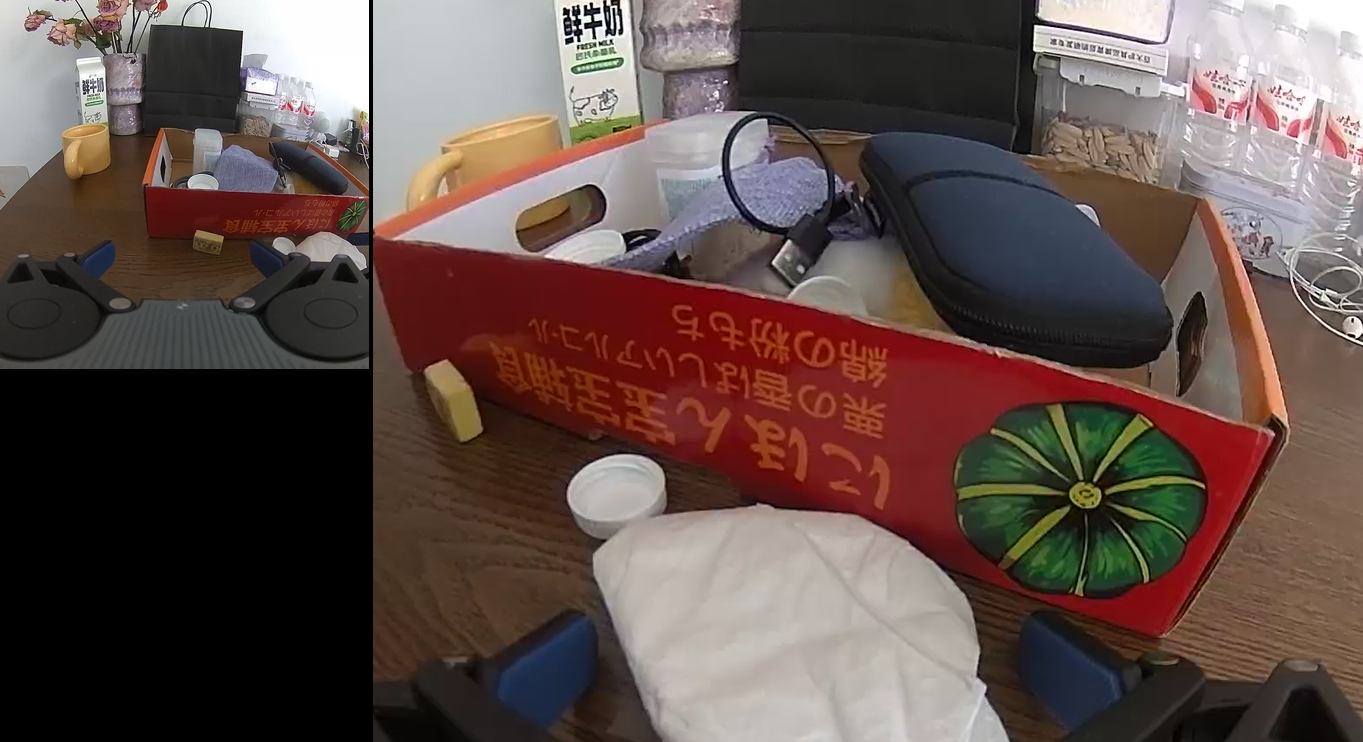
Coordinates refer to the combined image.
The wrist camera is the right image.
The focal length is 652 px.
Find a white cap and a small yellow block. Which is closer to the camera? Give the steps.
White cap: pixel (619, 494), depth ~ 18.8 cm
Small yellow block: pixel (455, 403), depth ~ 21.5 cm
Comparison: 18.8 < 21.5
Closer to the camera: white cap
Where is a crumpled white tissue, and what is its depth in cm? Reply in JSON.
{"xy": [810, 638], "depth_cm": 14.4}
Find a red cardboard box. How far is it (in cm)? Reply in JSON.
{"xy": [810, 403], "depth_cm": 16.1}
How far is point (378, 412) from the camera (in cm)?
24.2
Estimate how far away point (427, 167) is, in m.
0.36
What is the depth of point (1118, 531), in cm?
14.0
